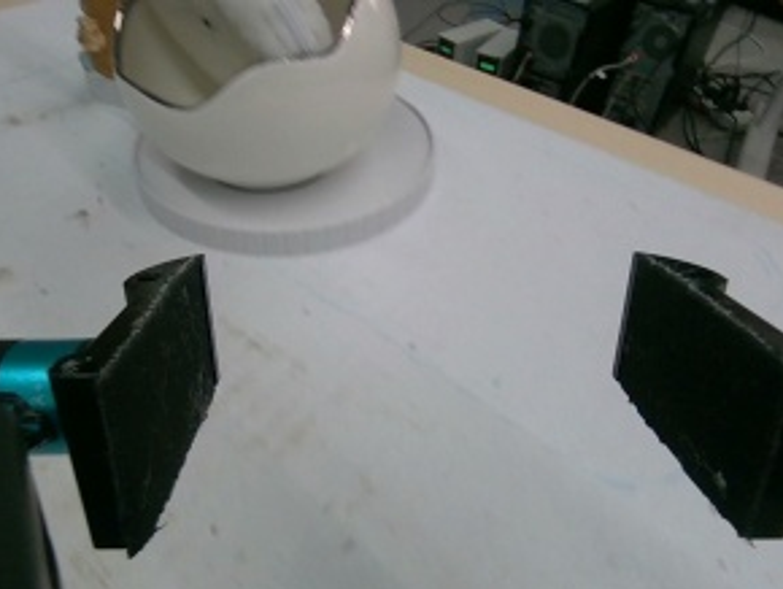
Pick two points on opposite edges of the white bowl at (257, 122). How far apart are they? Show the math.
Actual size ≈ 12.2 cm
Opposite edges: (122, 94), (392, 94)
Size in the image = 392 - 122 = 270 px
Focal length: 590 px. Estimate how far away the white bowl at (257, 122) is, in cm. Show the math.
Depth = focal length × actual size / size in the image = 590 × 12.2 / 270 = 26.7 cm
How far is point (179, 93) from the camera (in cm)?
25.7
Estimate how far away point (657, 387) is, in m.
0.097
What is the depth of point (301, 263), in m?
0.282
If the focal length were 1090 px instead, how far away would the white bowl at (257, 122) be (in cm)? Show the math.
Depth = focal length × actual size / size in the image = 1090 × 12.2 / 270 = 49.3 cm
